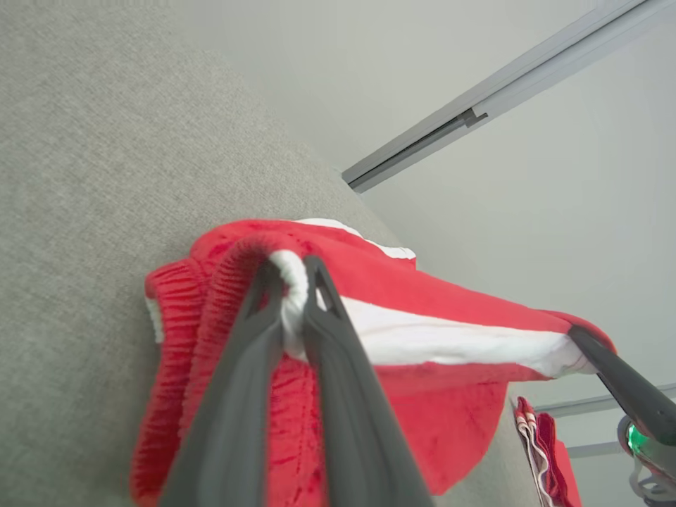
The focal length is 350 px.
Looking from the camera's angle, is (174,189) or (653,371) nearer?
(174,189)

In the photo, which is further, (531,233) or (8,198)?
(531,233)

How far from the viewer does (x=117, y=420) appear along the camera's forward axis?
111mm

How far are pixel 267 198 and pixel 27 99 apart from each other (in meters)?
0.133

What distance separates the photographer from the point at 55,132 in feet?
0.422

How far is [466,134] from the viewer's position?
623 mm

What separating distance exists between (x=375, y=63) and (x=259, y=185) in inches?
16.78

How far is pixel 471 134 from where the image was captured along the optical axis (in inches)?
24.54

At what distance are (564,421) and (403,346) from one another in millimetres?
1305

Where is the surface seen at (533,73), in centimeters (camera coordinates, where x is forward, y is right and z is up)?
(55.2, 30.4, 28.2)

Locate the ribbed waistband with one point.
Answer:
(296, 303)

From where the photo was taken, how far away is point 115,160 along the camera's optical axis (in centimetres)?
14.6

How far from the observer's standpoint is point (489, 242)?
2.577 feet

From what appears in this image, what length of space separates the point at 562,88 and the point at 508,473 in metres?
0.550

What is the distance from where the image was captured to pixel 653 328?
3.030 ft

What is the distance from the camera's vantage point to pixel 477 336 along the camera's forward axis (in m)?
0.188

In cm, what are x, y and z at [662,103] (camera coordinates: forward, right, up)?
(56.1, 50.9, 23.6)

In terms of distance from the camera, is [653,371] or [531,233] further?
[653,371]
